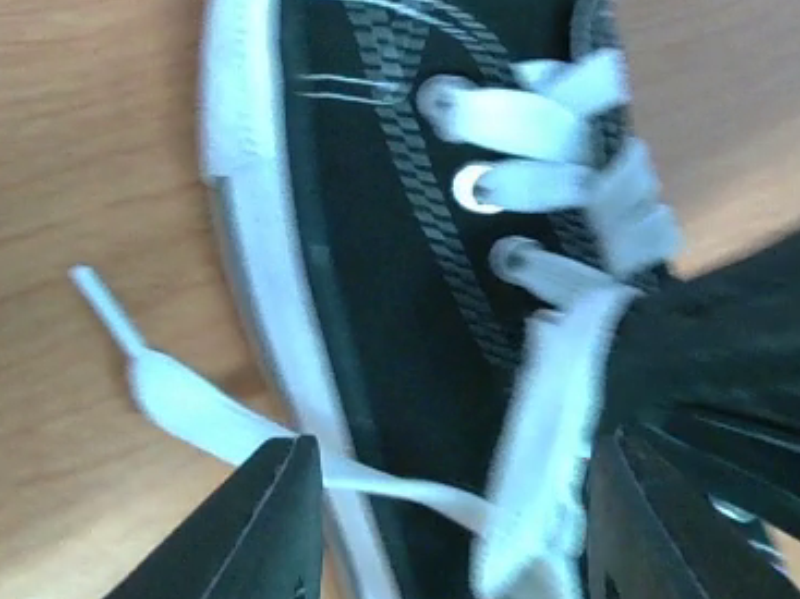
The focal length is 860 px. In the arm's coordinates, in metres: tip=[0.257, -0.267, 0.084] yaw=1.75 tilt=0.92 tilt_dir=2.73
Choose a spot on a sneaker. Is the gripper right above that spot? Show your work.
Sneaker: at (443, 221)
Spot straight below the gripper: (213, 467)
Error right in the image ≈ 0.027 m
Error up in the image ≈ 0.043 m
Image right, in the arm's axes = (cos(yaw), sin(yaw)) = (cos(1.75), sin(1.75)) = (-0.178, 0.984)
Image up, in the arm's axes = (-sin(yaw), cos(yaw)) = (-0.984, -0.178)
Move = error right · image right + error up · image up = 0.027 · (-0.178, 0.984) + 0.043 · (-0.984, -0.178) = (-0.047, 0.019) m
Goal = tip + move = (0.257, -0.267) + (-0.047, 0.019) = (0.210, -0.248) m
Distance to move = √((-0.047)² + 0.019²) = 0.051 m
Lined up (within 0.02 m)? 0.051 ≥ 0.02, so no
